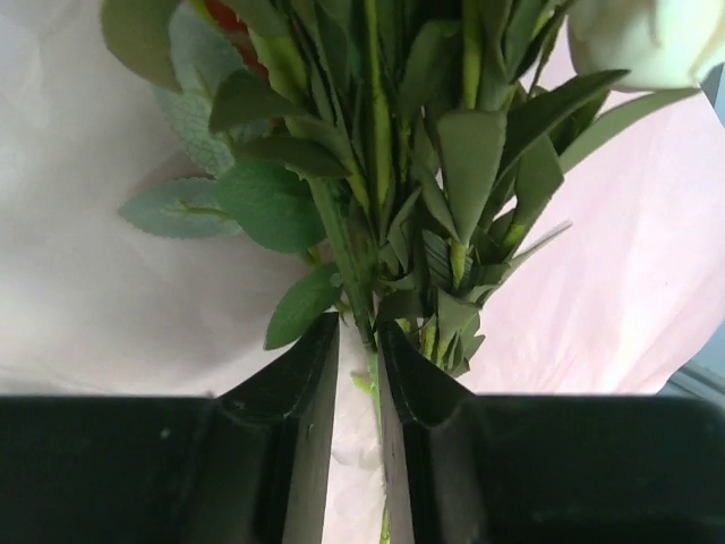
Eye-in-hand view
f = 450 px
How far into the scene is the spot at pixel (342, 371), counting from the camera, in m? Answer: 0.177
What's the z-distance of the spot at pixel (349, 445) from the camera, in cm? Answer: 20.5
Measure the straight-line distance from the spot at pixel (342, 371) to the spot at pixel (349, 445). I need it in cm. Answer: 5.0
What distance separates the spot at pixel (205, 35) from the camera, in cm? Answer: 8.0
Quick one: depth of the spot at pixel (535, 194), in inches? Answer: 3.9
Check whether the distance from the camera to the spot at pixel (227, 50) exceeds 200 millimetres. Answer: nope
